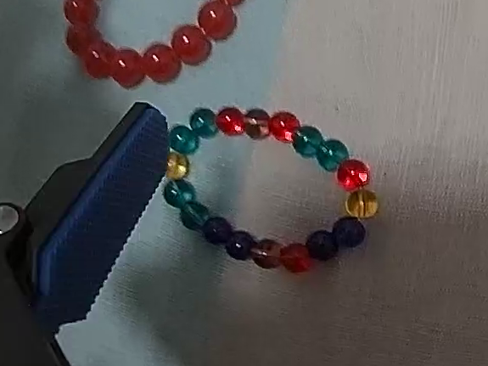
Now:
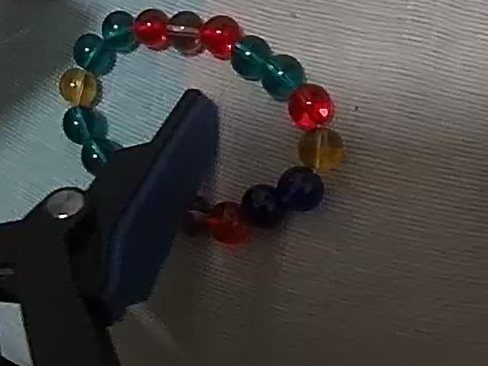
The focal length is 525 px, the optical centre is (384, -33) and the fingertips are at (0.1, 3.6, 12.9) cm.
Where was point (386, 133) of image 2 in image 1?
[405, 191]
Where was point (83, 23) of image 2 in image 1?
[171, 115]
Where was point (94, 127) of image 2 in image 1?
[187, 194]
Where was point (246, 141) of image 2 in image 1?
[303, 199]
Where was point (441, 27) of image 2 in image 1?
[443, 115]
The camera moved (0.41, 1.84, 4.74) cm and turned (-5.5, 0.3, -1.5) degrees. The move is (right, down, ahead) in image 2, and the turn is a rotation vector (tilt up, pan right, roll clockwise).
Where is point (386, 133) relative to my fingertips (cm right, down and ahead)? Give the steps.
In image 1: (405, 191)
Lens distortion: too large to triangulate
Depth ≈ 11.3 cm
Right of the camera = (x - centre x) · depth / focal length = (386 - 384) · 11.3 / 525 = 0.0 cm
Down from the camera = (y - centre y) · depth / focal length = (133 - (-33)) · 11.3 / 525 = 3.6 cm
From the fingertips = (right, down, depth) - fingertips = (0.0, 3.6, 11.3) - (0.1, 3.6, 12.9) = (-0.1, 0.0, -1.6) cm
Would the fingertips close on that exact spot? yes
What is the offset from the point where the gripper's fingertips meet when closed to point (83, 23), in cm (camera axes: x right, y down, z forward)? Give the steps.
In image 1: (171, 115)
Lens distortion: too large to triangulate
Depth ≈ 12.4 cm
Right of the camera ≈ -8.1 cm
Down from the camera ≈ 1.5 cm
From the fingertips = (right, down, depth) - fingertips = (-8.1, 1.5, 12.4) - (0.1, 3.6, 12.9) = (-8.2, -2.1, -0.5) cm
Would the fingertips close on that exact spot? no
